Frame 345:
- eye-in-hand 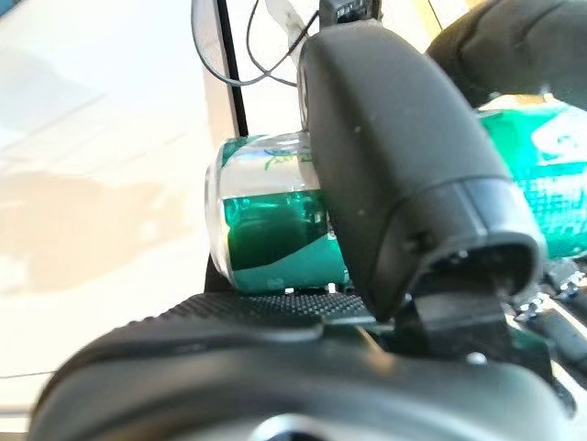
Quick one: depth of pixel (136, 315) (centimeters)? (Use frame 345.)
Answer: ~36cm
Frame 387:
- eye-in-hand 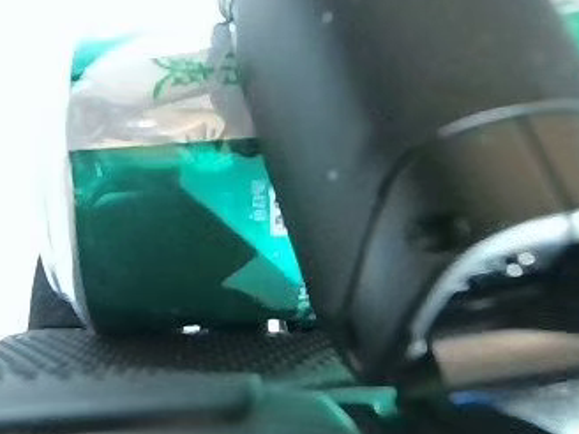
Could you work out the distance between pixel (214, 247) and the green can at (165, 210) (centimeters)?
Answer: ~1cm
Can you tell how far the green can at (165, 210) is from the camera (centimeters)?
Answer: ~7cm
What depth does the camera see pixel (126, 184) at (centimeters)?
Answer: ~7cm
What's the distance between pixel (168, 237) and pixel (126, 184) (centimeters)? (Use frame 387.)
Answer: ~1cm
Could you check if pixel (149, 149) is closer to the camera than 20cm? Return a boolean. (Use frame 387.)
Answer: True
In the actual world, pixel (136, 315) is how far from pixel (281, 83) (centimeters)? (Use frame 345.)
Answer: ~35cm
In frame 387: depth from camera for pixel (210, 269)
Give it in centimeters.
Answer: ~8cm
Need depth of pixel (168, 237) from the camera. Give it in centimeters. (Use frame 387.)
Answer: ~7cm
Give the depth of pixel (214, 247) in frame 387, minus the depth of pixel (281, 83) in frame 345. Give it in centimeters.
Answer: -27cm
